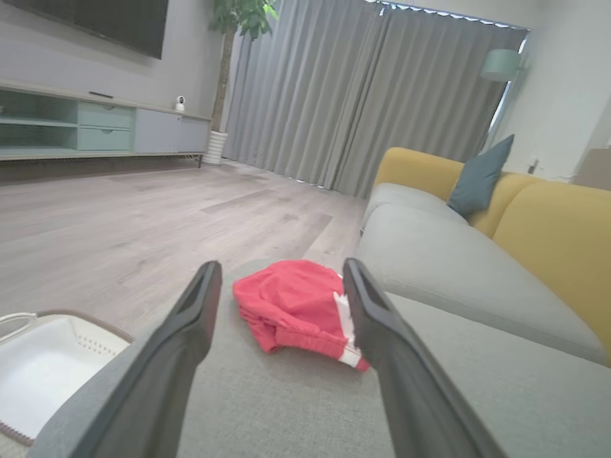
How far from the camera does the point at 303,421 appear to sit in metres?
0.267

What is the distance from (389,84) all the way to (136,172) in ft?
9.261

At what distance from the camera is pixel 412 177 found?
114.08 inches

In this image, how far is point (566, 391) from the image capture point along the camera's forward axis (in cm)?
39.7

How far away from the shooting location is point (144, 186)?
6.653ft

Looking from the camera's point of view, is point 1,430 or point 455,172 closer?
point 1,430

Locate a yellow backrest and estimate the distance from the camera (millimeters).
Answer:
[592, 255], 920 millimeters

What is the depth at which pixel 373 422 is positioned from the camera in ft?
0.927

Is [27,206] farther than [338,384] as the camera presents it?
Yes

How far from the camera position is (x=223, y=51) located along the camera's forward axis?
324.1 centimetres

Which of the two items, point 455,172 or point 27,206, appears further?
point 455,172

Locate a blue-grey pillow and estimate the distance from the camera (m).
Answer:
(478,178), 1.914 m

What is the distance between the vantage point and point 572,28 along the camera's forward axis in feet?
7.442

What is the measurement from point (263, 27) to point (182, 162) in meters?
1.524

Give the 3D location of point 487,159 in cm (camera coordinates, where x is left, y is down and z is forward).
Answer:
(-107.9, -41.3, 193.6)

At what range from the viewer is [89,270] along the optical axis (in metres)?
0.996

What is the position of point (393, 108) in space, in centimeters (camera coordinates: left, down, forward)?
(-97.7, -135.7, 363.9)

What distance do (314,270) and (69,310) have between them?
0.521 metres

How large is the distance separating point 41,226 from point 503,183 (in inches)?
88.89
